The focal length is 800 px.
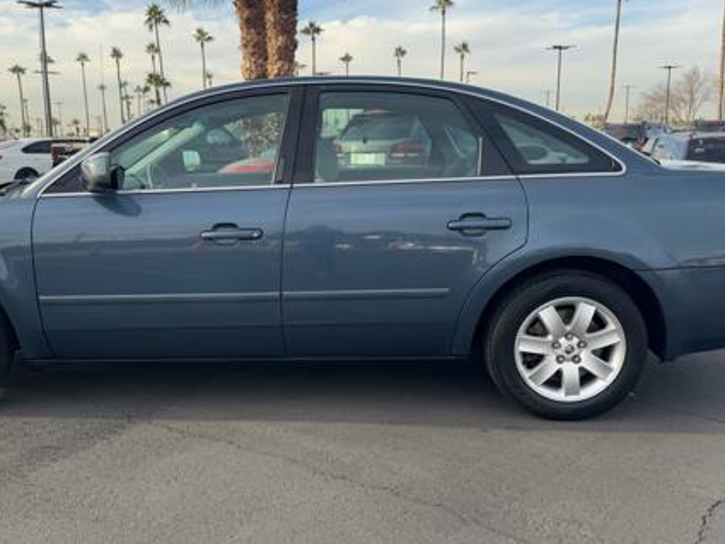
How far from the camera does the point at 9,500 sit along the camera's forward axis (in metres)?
3.05

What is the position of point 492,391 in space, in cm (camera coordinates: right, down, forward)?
(71, 66, 449)

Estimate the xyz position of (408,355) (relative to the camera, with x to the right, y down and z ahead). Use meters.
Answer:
(0.23, 0.42, 4.02)

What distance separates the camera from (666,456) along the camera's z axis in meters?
3.69

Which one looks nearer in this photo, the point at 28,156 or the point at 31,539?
the point at 31,539

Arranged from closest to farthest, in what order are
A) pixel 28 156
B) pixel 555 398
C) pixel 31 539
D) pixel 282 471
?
pixel 31 539 → pixel 282 471 → pixel 555 398 → pixel 28 156

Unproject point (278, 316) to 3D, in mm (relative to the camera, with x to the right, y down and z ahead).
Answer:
(-407, 215, 3853)

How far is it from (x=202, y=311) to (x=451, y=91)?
1653 mm

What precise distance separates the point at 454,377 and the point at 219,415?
145 cm

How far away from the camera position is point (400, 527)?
9.65ft

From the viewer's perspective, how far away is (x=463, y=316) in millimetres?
3917

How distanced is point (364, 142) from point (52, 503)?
2.18 metres

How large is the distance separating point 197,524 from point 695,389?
3.03 meters

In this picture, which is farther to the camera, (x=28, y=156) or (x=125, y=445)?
(x=28, y=156)

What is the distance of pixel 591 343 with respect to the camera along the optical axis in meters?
3.99

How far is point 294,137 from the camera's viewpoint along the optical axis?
3935mm

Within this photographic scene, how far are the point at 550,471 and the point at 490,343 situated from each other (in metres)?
0.73

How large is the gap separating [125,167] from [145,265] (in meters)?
0.52

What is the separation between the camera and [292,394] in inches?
171

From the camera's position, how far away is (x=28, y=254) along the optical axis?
3.76 meters

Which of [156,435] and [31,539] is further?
[156,435]

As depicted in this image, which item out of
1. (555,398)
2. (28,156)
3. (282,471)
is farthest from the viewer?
(28,156)

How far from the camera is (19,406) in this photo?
408 centimetres
